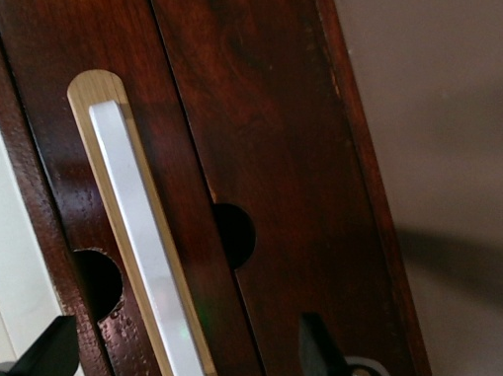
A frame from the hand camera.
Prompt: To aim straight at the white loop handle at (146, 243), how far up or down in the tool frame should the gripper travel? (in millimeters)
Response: up 19 mm

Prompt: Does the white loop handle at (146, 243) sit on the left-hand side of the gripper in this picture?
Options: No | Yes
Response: Yes

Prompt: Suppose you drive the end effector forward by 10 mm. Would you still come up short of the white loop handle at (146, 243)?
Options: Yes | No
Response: Yes

